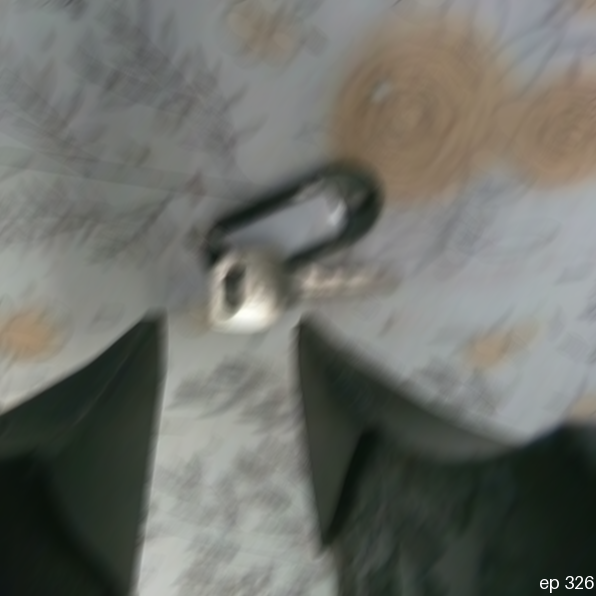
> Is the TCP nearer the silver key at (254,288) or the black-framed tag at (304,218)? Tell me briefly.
Closest is the silver key.
